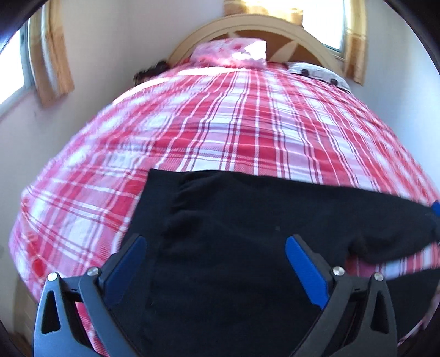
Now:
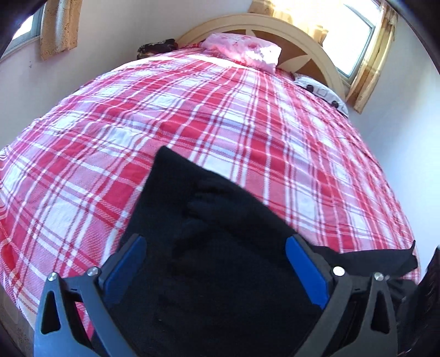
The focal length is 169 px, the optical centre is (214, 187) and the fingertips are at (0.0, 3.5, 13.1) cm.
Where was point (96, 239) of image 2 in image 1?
[106, 242]
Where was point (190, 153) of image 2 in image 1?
[180, 161]
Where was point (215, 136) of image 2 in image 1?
[203, 141]
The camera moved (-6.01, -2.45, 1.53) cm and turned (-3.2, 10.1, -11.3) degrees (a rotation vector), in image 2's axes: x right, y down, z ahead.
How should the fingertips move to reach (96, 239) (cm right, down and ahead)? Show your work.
Match in image 1: (106, 242)
Lens distortion: too large to triangulate
Depth ≈ 14.4 cm
Right of the camera ≈ -12.9 cm
Down from the camera ≈ 5.7 cm
Offset = (right, down, depth) - fingertips = (-12.9, 5.7, 14.4) - (0.0, 3.5, 13.1) = (-12.9, 2.2, 1.3) cm
Between the fingers? no
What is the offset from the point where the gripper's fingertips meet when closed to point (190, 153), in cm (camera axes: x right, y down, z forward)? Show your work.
Match in image 1: (180, 161)
Lens distortion: small
Without the rotation = (180, 161) rotated by (3.2, -10.1, 11.3) degrees = (154, 140)
Shift in x = 154 - 190 = -36 px
Pixels from centre = 154 - 214 = -60 px
Depth = (focal length × move right - pixels from centre × move ahead) / shift = (169 × (-6.01) - (-60) × 1.53) / (-36) = (-1015.69 - (-91.8)) / (-36) = -923.89 / (-36) = 25.7 cm
Right of the camera ≈ -3.8 cm
Down from the camera ≈ -5.3 cm
Offset = (right, down, depth) - fingertips = (-3.8, -5.3, 25.7) - (0.0, 3.5, 13.1) = (-3.8, -8.8, 12.6) cm
Between the fingers? no
